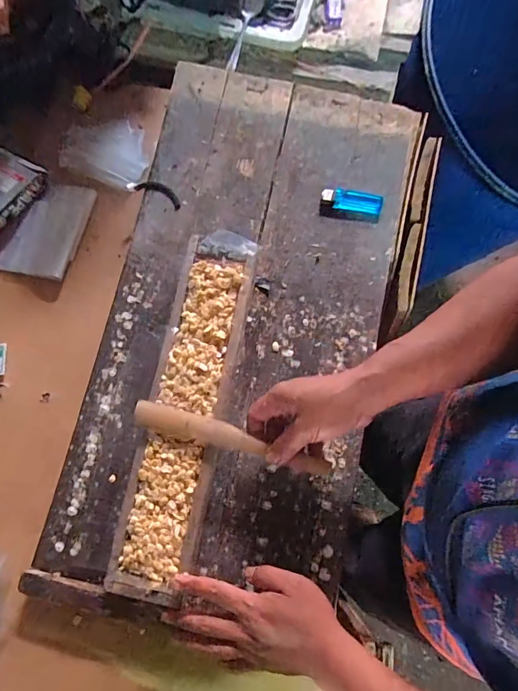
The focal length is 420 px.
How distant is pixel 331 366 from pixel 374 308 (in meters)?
0.096

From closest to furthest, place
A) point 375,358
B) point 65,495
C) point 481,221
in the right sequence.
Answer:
1. point 375,358
2. point 65,495
3. point 481,221

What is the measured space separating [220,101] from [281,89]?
0.092m

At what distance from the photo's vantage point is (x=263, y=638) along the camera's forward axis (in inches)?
14.83

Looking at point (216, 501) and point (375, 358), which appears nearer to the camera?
point (375, 358)

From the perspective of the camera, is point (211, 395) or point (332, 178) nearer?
point (211, 395)

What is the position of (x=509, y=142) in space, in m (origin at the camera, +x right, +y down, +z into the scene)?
(0.643, -0.513, 1.200)

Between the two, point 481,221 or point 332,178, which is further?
point 481,221

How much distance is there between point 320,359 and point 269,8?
579 mm

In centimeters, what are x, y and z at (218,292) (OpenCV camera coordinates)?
(-5.2, -6.1, 52.2)

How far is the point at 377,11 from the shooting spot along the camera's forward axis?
0.773 m

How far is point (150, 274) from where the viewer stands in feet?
1.845

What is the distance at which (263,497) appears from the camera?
18.85 inches

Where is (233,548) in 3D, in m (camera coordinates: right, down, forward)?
(-0.030, 0.236, 0.457)

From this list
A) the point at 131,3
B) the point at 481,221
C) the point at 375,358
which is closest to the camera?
the point at 375,358

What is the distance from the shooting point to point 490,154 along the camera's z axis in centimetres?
122.7

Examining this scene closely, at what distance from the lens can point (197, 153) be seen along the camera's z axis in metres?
0.626

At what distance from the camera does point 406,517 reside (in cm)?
56.9

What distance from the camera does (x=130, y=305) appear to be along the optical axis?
0.549 meters

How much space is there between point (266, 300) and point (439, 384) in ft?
0.806

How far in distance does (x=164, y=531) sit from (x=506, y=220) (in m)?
0.975

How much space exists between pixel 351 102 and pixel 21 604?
79.8 cm

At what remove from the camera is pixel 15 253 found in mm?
583
